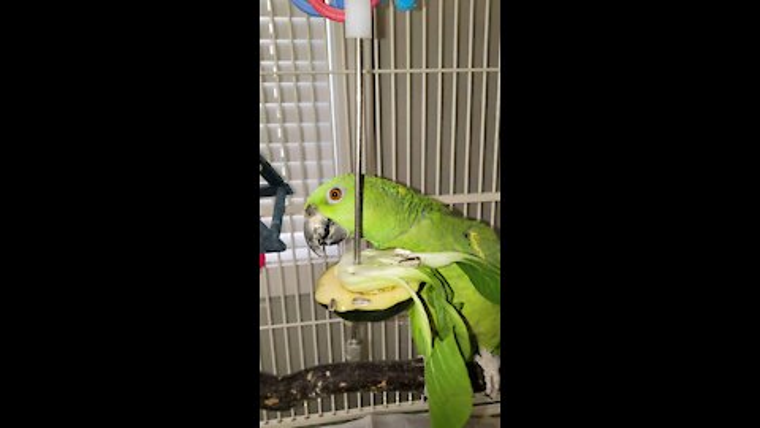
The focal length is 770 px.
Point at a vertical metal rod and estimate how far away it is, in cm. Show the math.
Pixel: (358, 164)
Edges: (357, 263), (358, 38)
Apparent size = √((358 - 357)² + (263 - 38)²) = 225 px
True size ≈ 18.5 cm
Depth = focal length × true size / apparent size = 770 × 18.5 / 225 = 63.3 cm
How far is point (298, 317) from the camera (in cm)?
68.0
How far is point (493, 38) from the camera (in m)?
0.639
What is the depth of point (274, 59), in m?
0.607
